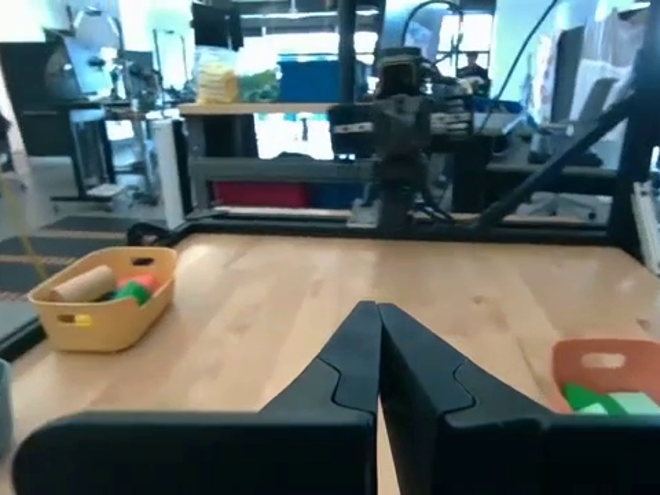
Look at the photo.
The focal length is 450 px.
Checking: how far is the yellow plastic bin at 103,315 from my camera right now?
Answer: The yellow plastic bin at 103,315 sits about 0.415 meters away.
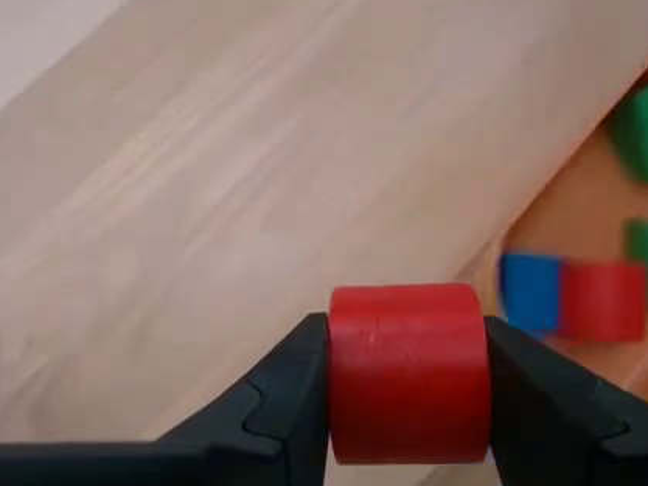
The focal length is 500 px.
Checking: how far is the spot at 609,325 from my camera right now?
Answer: The spot at 609,325 sits about 0.183 meters away.
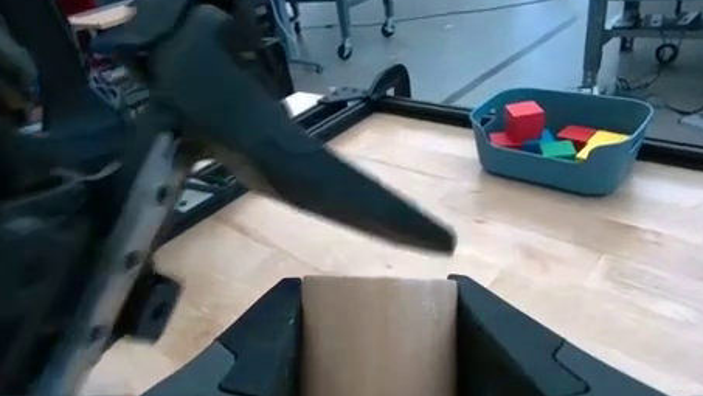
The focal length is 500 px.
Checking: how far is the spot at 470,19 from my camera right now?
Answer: The spot at 470,19 sits about 4.050 meters away.
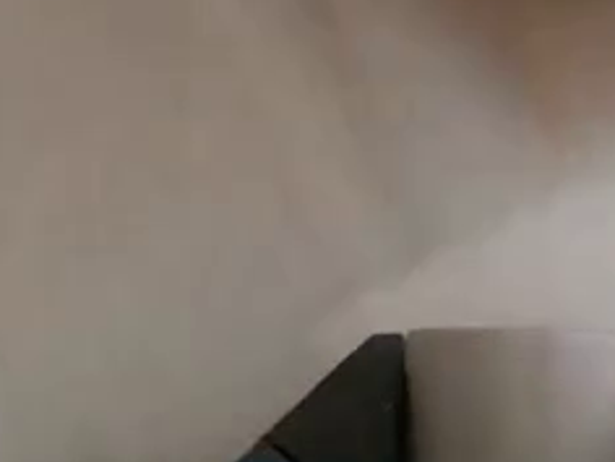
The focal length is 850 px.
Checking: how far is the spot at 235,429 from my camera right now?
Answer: The spot at 235,429 sits about 0.115 meters away.
